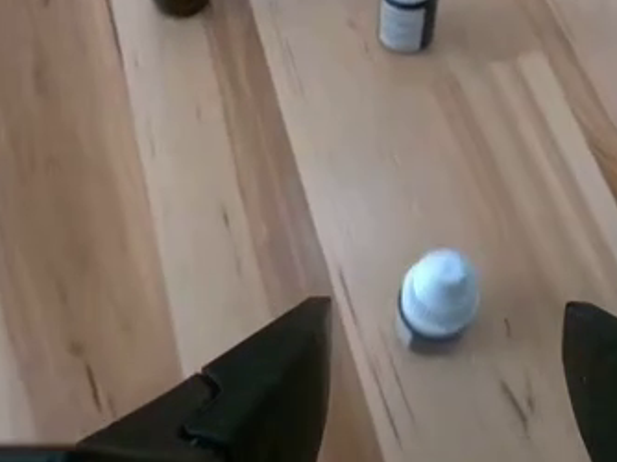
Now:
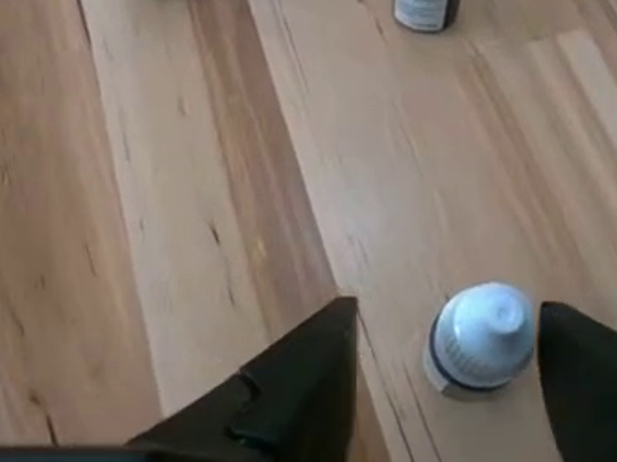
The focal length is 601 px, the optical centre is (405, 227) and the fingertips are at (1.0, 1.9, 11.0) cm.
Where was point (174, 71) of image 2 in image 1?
[193, 82]
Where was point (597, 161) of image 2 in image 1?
[547, 164]
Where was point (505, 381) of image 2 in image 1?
[457, 333]
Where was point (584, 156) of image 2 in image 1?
[536, 159]
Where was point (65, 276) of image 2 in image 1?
[101, 251]
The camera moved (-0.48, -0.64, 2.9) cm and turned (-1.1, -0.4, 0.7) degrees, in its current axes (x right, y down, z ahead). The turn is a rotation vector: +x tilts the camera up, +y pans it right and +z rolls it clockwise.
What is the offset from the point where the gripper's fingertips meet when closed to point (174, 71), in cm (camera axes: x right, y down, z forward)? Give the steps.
In image 1: (193, 82)
Lens distortion: small
Without the rotation = (193, 82) rotated by (1.1, 0.4, -0.7) degrees = (195, 73)
Disparity in x = 195 − 174 = 21 px
Pixels from centre = 195 − 405 = -210 px
Depth = (focal length × move right − pixels from centre × move ahead) ÷ disparity = (601 × (-0.48) − (-210) × 2.9) ÷ 21 = (-288.48 − (-609)) ÷ 21 = 320.52 ÷ 21 = 15.3 cm
Right of the camera = (x − centre x) × depth ÷ focal length = (174 − 405) × 15.3 ÷ 601 = -5.9 cm
Down from the camera = (y − centre y) × depth ÷ focal length = (71 − 227) × 15.3 ÷ 601 = -4.0 cm
Offset = (right, down, depth) − fingertips = (-5.9, -4.0, 15.3) − (1.0, 1.9, 11.0) = (-6.9, -5.9, 4.3) cm
Is that point where the fingertips would close? no
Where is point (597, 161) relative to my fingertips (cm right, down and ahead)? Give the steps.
In image 1: (547, 164)
Lens distortion: small
Without the rotation = (547, 164) rotated by (1.1, 0.4, -0.7) degrees = (551, 150)
Disparity in x = 551 − 597 = -46 px
Pixels from centre = 551 − 405 = 146 px
Depth = (focal length × move right − pixels from centre × move ahead) ÷ disparity = (601 × (-0.48) − 146 × 2.9) ÷ (-46) = (-288.48 − 423.4) ÷ (-46) = -711.88 ÷ (-46) = 15.5 cm
Right of the camera = (x − centre x) × depth ÷ focal length = (597 − 405) × 15.5 ÷ 601 = 5.0 cm
Down from the camera = (y − centre y) × depth ÷ focal length = (161 − 227) × 15.5 ÷ 601 = -1.7 cm
Offset = (right, down, depth) − fingertips = (5.0, -1.7, 15.5) − (1.0, 1.9, 11.0) = (4.0, -3.6, 4.5) cm
Is that point where the fingertips would close? no
